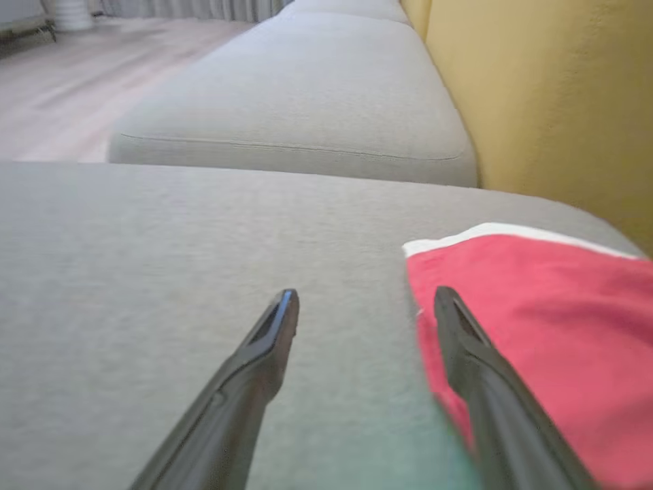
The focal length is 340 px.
Give an estimate of the distance between the yellow backrest at x=605, y=102 and the garment at x=572, y=326.
[A] 0.350 m
[B] 0.522 m
[C] 0.234 m
-> [A]
Depth reading at the yellow backrest at x=605, y=102?
[A] 0.192 m
[B] 0.347 m
[C] 0.628 m
-> [B]
Q: distance between the spot at pixel x=340, y=401 and the spot at pixel x=62, y=469?
[A] 0.242 m
[B] 0.116 m
[C] 0.055 m
-> [B]
